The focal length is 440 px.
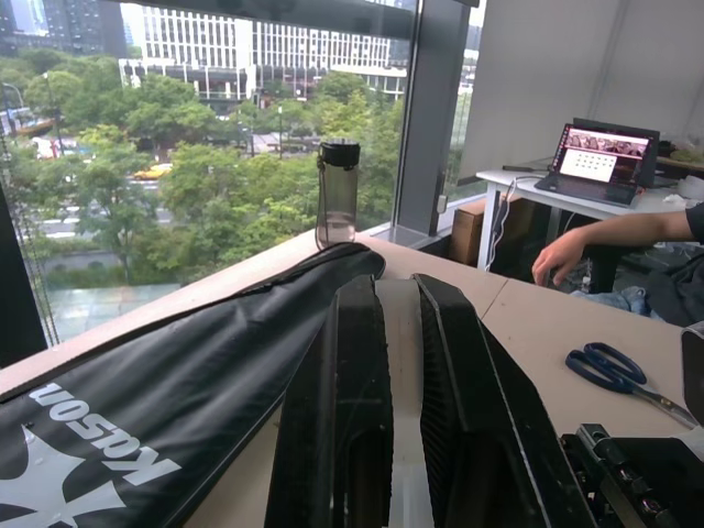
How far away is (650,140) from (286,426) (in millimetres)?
1596

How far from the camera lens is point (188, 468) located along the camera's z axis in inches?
11.20

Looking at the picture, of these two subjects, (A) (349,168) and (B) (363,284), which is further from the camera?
(A) (349,168)

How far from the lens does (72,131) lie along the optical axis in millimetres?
722

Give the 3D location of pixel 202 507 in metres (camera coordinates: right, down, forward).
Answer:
(-0.094, 0.153, 0.279)

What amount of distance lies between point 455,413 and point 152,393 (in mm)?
333

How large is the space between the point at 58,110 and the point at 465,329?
32.44 inches

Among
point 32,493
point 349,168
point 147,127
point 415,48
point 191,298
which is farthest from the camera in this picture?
point 415,48

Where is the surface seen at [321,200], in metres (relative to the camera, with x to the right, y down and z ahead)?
(-0.046, -0.101, 0.681)

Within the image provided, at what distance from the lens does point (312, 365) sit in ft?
0.225

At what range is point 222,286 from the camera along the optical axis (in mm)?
540

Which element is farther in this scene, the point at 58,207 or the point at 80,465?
the point at 58,207

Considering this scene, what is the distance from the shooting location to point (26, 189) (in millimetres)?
703

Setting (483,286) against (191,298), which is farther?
(483,286)

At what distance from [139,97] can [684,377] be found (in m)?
0.868

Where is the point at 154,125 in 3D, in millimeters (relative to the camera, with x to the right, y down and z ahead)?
(-368, -264, 825)

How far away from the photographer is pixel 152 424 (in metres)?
0.313

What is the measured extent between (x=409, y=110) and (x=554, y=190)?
49.5cm

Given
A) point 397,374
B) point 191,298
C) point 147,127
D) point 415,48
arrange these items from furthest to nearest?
point 415,48, point 147,127, point 191,298, point 397,374

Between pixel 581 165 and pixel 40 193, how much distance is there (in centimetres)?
147.6

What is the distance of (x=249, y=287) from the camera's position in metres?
0.493

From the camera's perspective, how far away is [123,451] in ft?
0.956

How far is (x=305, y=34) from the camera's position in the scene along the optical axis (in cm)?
99.7
